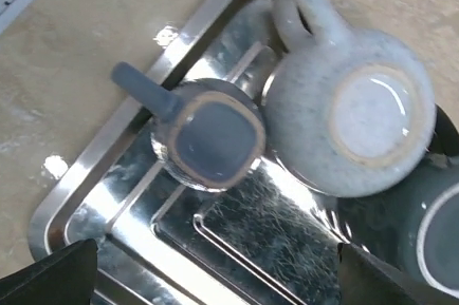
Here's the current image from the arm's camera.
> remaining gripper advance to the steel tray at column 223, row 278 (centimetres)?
7.1 cm in the pointing direction.
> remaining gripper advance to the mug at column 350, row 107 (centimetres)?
8.4 cm in the pointing direction.
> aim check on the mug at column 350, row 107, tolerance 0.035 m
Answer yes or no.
no
